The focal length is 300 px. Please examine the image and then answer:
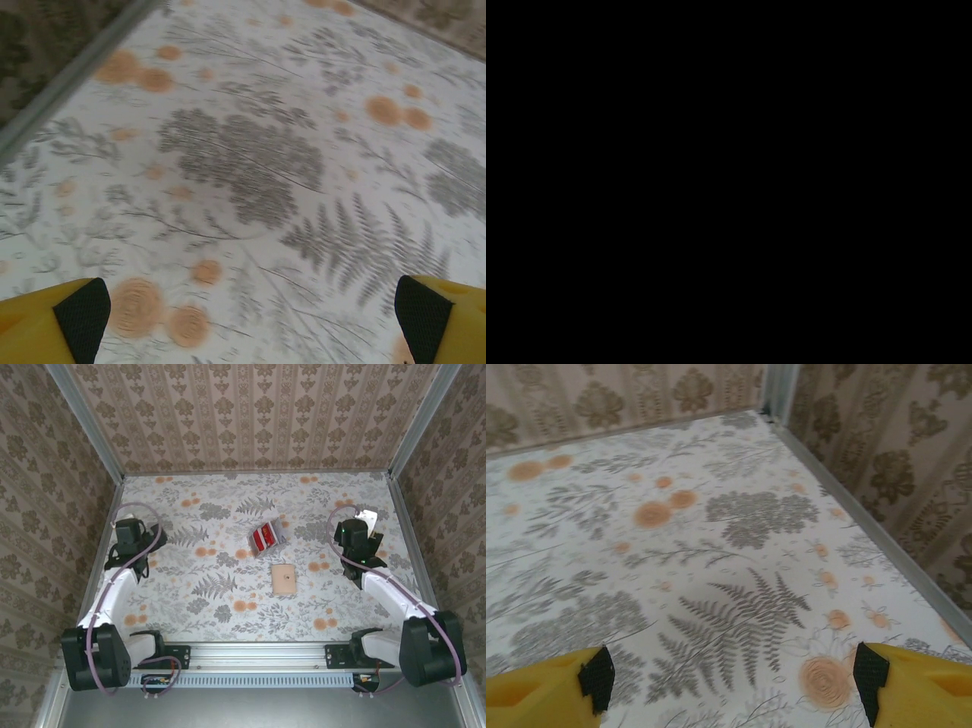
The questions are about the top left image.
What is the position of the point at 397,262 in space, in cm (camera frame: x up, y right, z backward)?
(-7.0, 13.2, -25.5)

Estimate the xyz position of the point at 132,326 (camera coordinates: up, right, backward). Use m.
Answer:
(-0.100, -0.079, -0.204)

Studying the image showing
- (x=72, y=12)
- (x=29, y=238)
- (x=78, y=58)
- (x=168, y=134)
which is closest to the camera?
(x=29, y=238)

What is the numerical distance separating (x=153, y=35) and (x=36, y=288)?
25.7cm

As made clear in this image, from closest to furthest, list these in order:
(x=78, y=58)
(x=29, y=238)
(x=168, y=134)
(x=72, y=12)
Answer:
(x=29, y=238), (x=168, y=134), (x=72, y=12), (x=78, y=58)

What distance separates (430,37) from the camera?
0.393m

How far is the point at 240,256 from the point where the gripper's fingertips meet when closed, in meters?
0.144

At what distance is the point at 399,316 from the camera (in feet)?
0.302

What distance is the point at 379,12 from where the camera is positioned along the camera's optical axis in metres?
0.394

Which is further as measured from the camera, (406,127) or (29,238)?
(406,127)

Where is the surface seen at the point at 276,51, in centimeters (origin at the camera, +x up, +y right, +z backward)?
(14.7, 3.5, -33.0)

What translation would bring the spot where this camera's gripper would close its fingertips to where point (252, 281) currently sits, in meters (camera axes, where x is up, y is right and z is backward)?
(-0.043, 0.004, -0.135)

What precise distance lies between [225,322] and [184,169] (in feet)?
0.415

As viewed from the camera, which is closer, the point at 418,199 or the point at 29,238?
the point at 29,238

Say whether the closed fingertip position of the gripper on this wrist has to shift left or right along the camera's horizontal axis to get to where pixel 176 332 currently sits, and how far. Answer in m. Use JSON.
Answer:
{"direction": "left", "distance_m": 0.051}

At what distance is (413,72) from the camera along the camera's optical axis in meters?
0.354

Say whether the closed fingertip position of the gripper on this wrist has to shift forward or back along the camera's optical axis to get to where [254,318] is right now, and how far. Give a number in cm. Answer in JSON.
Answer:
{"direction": "forward", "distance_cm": 12.5}

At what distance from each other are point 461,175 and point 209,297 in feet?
0.925

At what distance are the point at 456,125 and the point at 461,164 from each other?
0.052 metres

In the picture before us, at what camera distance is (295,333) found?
0.219 metres

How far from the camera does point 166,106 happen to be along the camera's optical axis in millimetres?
278

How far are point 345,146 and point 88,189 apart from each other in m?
0.237

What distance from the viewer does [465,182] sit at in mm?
302

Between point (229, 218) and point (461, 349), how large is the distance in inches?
7.48

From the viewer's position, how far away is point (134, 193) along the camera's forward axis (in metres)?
0.240

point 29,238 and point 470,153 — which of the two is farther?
point 470,153

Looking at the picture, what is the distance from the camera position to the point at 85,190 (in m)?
0.235
